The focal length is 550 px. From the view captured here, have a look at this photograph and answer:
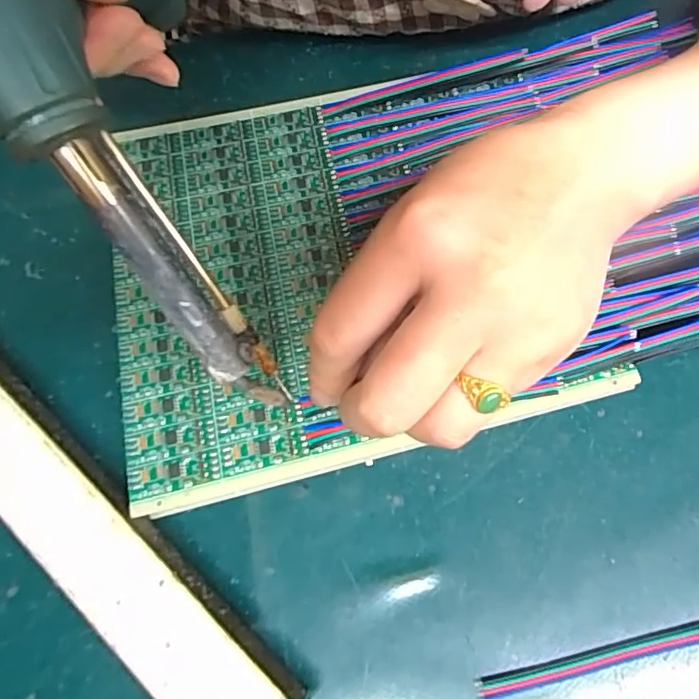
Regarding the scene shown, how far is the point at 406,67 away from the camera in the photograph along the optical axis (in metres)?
0.265

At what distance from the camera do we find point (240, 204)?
0.244 m

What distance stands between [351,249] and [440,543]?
12.2cm

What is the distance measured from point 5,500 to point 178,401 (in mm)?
63

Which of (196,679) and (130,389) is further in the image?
(130,389)

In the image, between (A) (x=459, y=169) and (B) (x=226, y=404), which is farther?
(B) (x=226, y=404)

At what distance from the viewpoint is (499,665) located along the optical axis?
0.198 metres

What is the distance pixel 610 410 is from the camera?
213 mm

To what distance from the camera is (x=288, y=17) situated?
249mm

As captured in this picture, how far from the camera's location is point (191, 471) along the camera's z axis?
21.8 cm

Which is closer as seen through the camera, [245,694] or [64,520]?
[245,694]

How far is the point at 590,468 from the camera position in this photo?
8.19 inches

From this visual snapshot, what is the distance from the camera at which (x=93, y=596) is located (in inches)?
8.18

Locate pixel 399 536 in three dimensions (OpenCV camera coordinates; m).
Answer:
(0.021, 0.069, 0.215)

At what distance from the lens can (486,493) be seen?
21.3cm

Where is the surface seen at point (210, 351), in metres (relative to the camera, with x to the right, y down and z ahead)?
(-0.042, -0.001, 0.183)

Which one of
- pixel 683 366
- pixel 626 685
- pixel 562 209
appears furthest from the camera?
pixel 683 366

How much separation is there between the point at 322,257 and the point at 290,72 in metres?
0.111

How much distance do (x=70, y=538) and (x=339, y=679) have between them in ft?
0.343

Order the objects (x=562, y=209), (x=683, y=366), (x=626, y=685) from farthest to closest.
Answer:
(x=683, y=366) > (x=626, y=685) > (x=562, y=209)

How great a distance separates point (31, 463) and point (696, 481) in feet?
0.812

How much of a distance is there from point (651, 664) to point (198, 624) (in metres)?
0.156

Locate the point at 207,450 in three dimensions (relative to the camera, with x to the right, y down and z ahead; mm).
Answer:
(-51, 36, 220)
